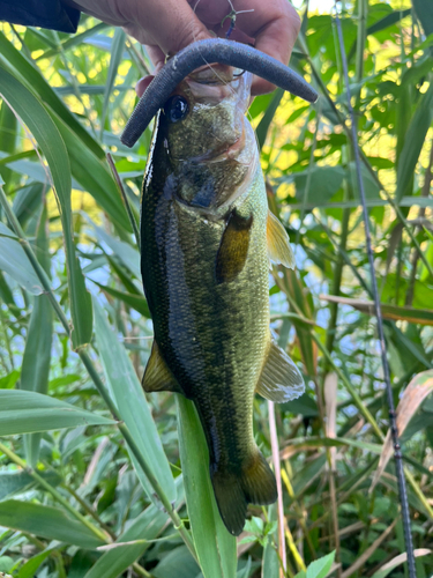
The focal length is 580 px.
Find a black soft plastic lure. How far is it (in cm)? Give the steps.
Location: (209, 57)
Edges: (140, 98), (278, 61)
Size in the image = sqrt((278 - 140)^2 + (98 - 61)^2) = 143 px
Real size: about 7.6 cm
Distance = focal length * real size / size in the image = 580 * 7.6 / 143 = 30.8 cm
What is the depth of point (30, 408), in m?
0.35
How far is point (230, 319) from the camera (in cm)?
37.5
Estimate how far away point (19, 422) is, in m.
0.34
